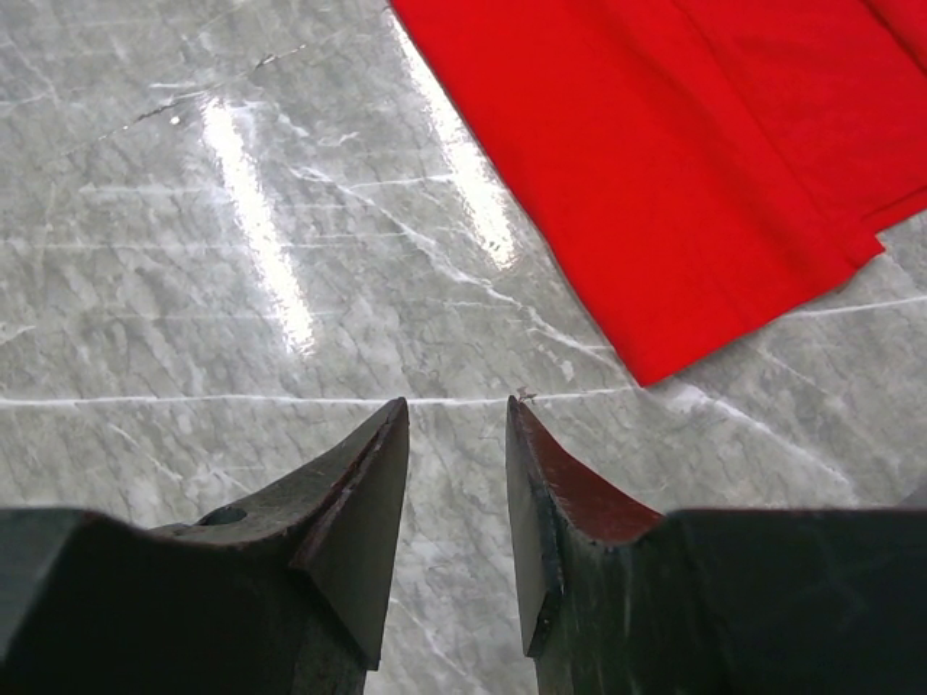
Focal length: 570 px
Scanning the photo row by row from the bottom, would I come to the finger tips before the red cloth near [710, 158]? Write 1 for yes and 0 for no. 1
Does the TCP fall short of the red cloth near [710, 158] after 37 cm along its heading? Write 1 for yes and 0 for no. 0
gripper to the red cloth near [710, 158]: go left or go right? right
